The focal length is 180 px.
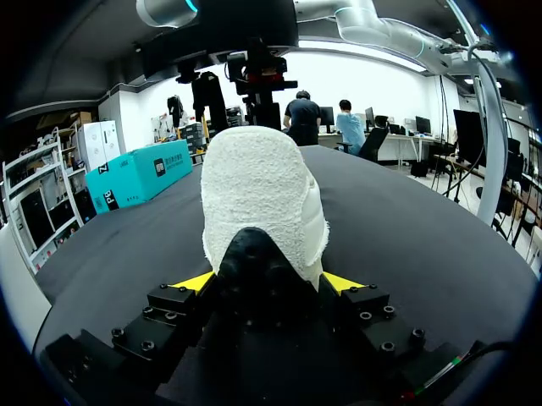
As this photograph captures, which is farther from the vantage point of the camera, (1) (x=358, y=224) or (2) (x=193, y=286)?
(1) (x=358, y=224)

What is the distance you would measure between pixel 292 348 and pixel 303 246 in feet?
0.223

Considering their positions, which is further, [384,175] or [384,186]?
[384,175]

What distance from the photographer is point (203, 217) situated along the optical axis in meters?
0.278

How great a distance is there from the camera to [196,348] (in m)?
0.084

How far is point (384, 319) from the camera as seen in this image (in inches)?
1.94

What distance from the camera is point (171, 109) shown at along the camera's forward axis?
2.129m

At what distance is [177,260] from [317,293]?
15.8 cm

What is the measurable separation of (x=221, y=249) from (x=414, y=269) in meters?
0.162

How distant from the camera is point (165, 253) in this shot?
0.639ft

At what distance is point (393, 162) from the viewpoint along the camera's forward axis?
325.7 centimetres

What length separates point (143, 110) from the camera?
8.916 feet

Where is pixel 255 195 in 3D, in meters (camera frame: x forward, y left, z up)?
(0.080, 0.006, 0.005)

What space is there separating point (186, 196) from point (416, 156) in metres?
4.551

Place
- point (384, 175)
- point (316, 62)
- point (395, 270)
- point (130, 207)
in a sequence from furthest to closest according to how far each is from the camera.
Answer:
1. point (316, 62)
2. point (130, 207)
3. point (384, 175)
4. point (395, 270)

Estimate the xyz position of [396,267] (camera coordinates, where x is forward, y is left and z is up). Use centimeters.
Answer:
(12.4, -11.5, -5.4)

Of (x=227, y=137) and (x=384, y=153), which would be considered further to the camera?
(x=384, y=153)

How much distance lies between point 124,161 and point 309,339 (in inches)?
21.76

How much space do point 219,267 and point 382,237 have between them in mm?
172

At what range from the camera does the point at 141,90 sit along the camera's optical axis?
98.26 inches

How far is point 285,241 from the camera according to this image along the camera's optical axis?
0.267ft

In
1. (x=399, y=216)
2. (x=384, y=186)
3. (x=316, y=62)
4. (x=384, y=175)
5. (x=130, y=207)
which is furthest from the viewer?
(x=316, y=62)

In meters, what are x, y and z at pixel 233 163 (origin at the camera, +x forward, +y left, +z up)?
(0.080, 0.017, 0.020)
